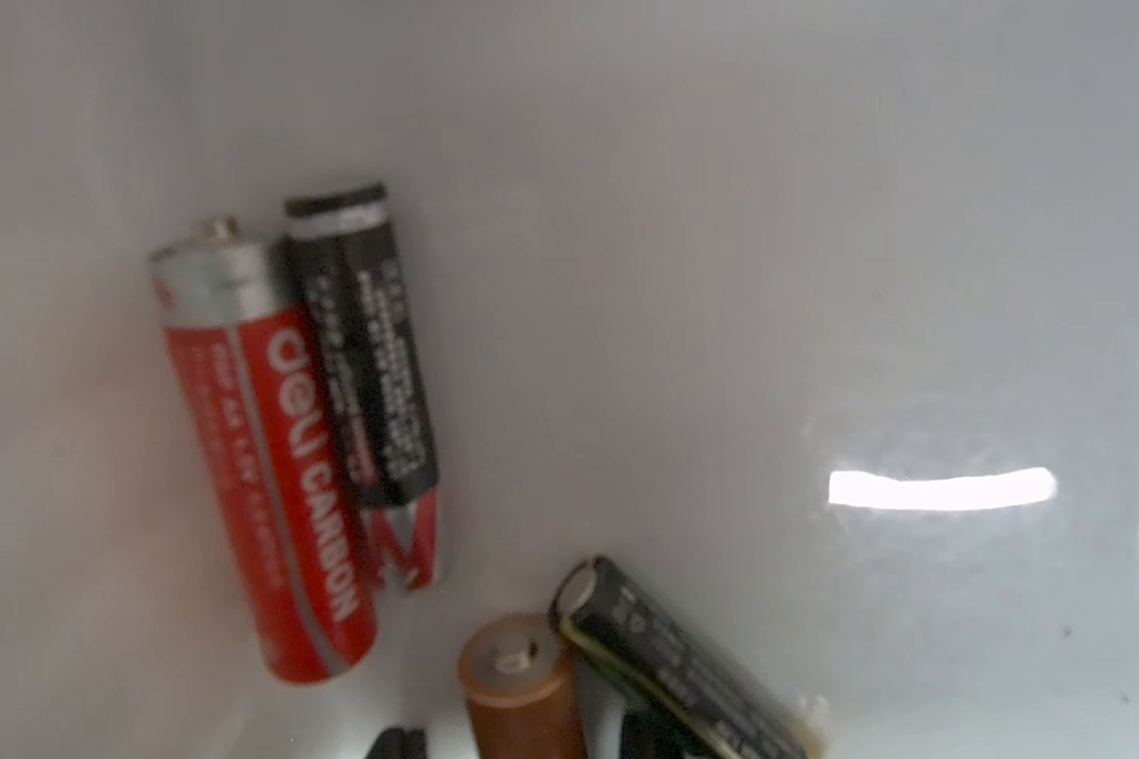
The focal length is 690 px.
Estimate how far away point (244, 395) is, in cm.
7.0
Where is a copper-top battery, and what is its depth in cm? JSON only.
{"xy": [525, 720], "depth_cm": 7.8}
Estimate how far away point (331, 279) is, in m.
0.068
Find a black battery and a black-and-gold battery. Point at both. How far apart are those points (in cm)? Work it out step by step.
Black battery: pixel (372, 371), depth ≈ 7.1 cm
Black-and-gold battery: pixel (706, 710), depth ≈ 8.0 cm
Difference in the image plane ≈ 5.2 cm
Depth difference = 8.0 - 7.1 = 0.9 cm
Distance = √(difference in the image plane² + depth difference²) = √(5.2² + 0.9²) = 5.3 cm
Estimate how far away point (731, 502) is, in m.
0.078
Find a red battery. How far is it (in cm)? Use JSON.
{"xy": [265, 455], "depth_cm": 7.2}
